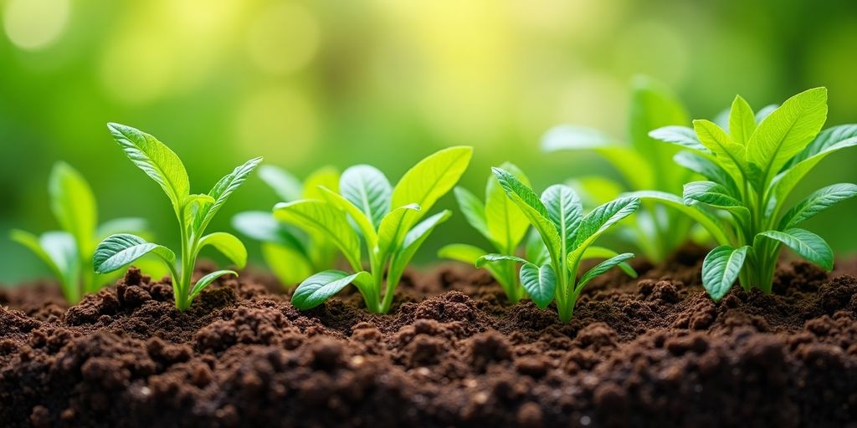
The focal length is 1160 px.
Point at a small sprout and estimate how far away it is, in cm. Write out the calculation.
Location: (375, 225)
Edge pixels: (292, 295), (470, 148)
Apparent size = √((470 - 292)² + (295 - 148)²) = 231 px
Actual size ≈ 11.0 cm
Distance from the camera = focal length · actual size / apparent size = 1160 · 11.0 / 231 = 55.2 cm
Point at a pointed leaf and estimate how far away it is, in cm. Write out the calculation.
Location: (324, 287)
Edge pixels: (291, 299), (367, 272)
Apparent size = √((367 - 291)² + (299 - 272)²) = 81 px
Actual size ≈ 3.7 cm
Distance from the camera = focal length · actual size / apparent size = 1160 · 3.7 / 81 = 53.0 cm
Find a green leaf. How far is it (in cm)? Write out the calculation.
Location: (787, 131)
Edge pixels: (756, 165), (826, 89)
Apparent size = √((826 - 756)² + (165 - 89)²) = 103 px
Actual size ≈ 4.6 cm
Distance from the camera = focal length · actual size / apparent size = 1160 · 4.6 / 103 = 51.8 cm
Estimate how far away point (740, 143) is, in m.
0.534
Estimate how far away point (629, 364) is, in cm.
46.1
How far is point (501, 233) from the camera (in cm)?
57.2
